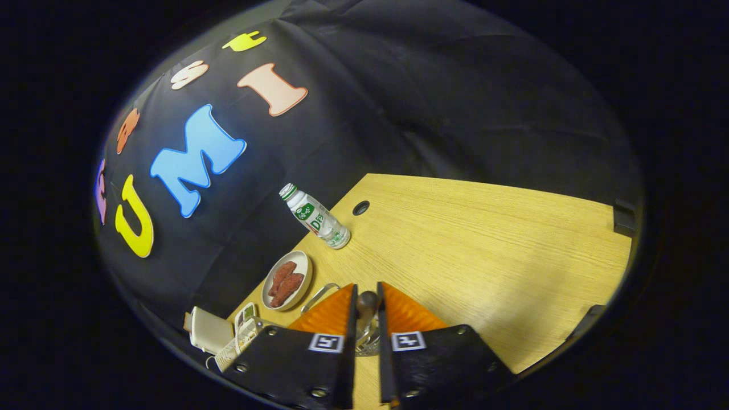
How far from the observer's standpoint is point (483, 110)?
402 mm

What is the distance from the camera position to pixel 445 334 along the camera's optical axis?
2.43 inches

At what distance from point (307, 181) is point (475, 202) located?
1.754 ft

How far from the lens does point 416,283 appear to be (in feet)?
0.825

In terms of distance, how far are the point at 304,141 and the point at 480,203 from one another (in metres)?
0.577

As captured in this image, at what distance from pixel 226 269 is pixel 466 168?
101.8 cm

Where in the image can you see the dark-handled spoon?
(368, 304)

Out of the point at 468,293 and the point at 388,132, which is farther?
the point at 388,132

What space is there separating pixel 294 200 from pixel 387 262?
0.744ft

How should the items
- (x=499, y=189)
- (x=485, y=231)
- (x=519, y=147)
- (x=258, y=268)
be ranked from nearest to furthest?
(x=485, y=231)
(x=499, y=189)
(x=519, y=147)
(x=258, y=268)

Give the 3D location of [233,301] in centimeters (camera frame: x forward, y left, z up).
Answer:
(52.0, 56.0, -41.7)

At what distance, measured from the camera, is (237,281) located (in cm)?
53.7

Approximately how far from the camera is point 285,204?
0.604 metres

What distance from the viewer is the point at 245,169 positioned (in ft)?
1.654

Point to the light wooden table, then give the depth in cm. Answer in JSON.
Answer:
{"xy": [484, 256], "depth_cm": 21.3}

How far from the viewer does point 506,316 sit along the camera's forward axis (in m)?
0.133

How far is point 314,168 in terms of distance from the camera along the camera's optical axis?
621 millimetres

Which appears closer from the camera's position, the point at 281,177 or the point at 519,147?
the point at 519,147

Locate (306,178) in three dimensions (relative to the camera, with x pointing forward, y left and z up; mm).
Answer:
(618, 225, 136)
